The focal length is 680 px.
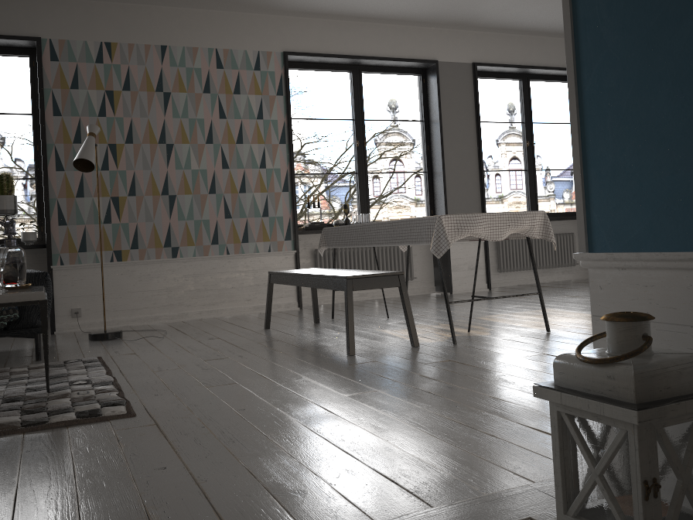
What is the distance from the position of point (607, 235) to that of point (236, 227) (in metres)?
5.24

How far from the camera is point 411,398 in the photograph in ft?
9.34

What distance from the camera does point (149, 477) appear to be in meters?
2.05

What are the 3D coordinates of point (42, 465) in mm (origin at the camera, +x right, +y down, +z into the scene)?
(-980, 660, 2227)

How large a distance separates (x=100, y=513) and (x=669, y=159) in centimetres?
165

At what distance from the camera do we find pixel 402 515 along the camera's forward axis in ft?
5.47

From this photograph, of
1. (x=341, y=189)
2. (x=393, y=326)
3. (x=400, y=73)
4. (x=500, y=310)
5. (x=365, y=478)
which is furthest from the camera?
(x=341, y=189)

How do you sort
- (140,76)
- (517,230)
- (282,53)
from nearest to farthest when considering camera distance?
(517,230), (140,76), (282,53)

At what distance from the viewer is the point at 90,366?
403cm

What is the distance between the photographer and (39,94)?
5.93 metres

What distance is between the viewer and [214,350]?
4.47m

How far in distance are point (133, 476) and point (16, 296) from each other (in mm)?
1576

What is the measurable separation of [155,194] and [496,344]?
3.70 metres

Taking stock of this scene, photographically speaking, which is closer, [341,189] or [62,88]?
[62,88]

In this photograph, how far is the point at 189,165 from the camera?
6505 mm

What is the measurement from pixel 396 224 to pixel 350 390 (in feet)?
5.85

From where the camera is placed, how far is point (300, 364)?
150 inches

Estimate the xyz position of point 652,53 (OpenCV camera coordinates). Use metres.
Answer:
(0.72, -0.48, 1.59)

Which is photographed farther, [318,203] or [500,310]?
[318,203]

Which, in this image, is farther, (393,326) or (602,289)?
(393,326)

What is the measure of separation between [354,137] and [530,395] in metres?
5.08

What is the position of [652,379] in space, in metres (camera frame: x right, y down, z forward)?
(0.59, 0.23, 1.33)

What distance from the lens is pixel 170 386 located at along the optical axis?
11.1ft
